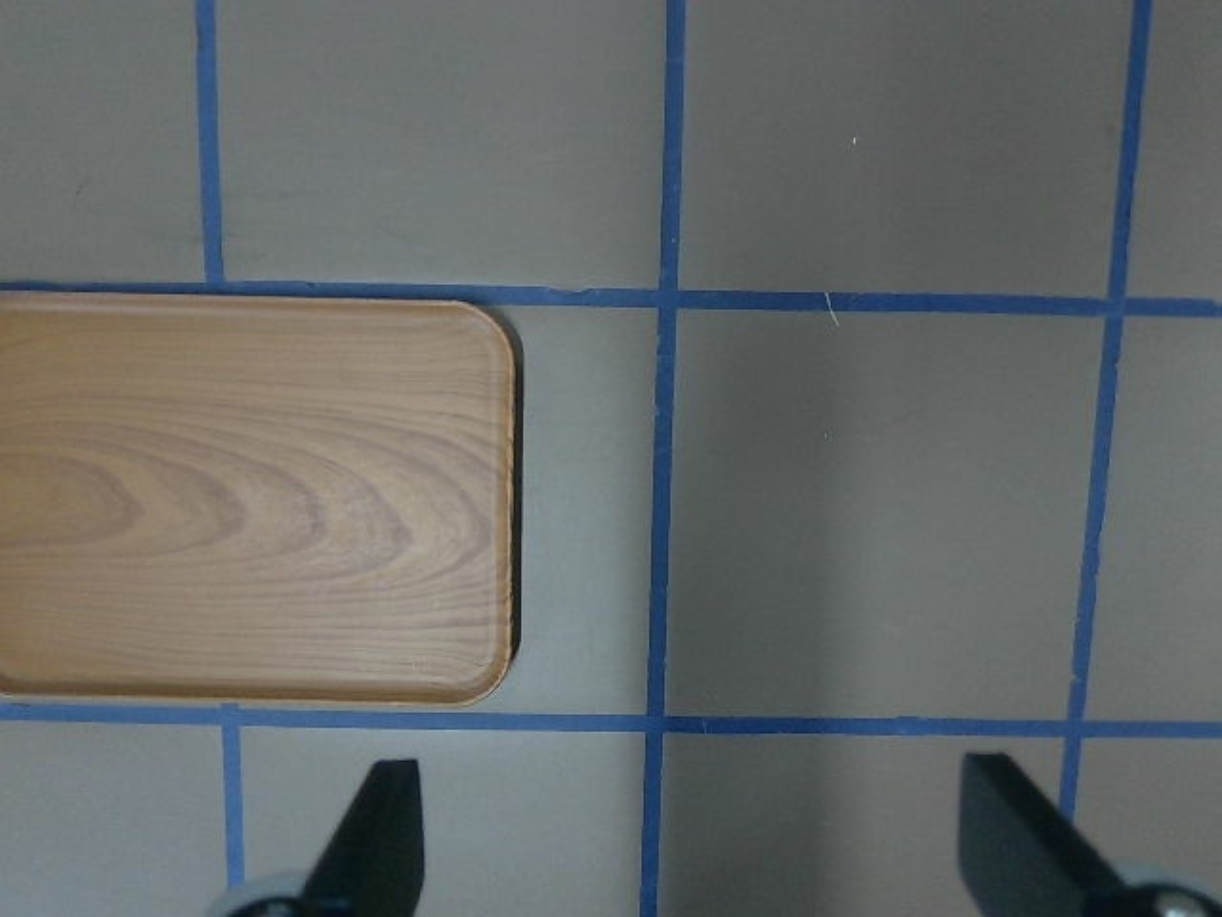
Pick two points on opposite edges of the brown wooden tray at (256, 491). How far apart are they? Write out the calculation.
True span ~ 22.4 cm
Edge pixels: (253, 697), (259, 298)
Span in the image = sqrt((259 - 253)**2 + (697 - 298)**2) = 399 px
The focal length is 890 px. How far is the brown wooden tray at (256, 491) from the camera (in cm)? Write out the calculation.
Distance = focal length * true span / span in the image = 890 * 22.4 / 399 = 50.0 cm
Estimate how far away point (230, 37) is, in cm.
46.0
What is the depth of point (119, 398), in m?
0.481
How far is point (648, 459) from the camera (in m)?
0.488
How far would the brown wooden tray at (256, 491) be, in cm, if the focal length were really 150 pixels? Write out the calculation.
Distance = focal length * true span / span in the image = 150 * 22.4 / 399 = 8.4 cm
